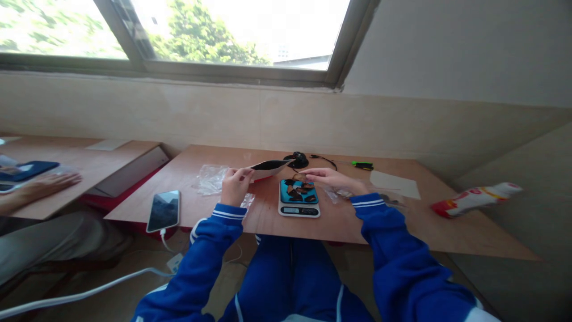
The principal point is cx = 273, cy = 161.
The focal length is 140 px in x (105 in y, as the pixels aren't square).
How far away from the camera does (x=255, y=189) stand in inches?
21.33

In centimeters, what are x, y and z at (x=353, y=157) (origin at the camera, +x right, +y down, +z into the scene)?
(42.5, -3.1, 75.7)

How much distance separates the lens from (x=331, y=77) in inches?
19.74

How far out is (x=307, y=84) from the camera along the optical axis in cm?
52.5

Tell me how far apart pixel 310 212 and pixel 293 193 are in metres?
0.094

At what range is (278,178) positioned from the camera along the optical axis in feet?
1.975

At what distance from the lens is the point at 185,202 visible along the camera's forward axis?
486 mm

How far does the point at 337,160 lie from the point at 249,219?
22.07 inches

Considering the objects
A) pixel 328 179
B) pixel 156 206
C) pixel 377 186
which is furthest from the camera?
pixel 377 186

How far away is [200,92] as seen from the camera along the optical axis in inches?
22.49

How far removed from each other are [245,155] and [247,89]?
0.373m

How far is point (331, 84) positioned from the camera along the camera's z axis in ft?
1.696

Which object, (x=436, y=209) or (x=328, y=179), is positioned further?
(x=436, y=209)

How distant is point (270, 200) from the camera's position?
1.654 ft

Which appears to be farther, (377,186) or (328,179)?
(377,186)

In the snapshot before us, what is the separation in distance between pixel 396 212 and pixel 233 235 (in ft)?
1.072

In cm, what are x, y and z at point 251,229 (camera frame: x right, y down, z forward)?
(-6.2, 26.3, 41.8)

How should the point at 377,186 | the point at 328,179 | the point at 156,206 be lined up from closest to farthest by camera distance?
the point at 328,179 < the point at 156,206 < the point at 377,186

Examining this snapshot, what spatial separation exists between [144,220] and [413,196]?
36.03 inches

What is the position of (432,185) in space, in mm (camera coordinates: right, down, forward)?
(660, 130, 590)

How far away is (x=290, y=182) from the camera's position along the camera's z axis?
539 millimetres

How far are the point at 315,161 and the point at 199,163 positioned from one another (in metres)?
0.548
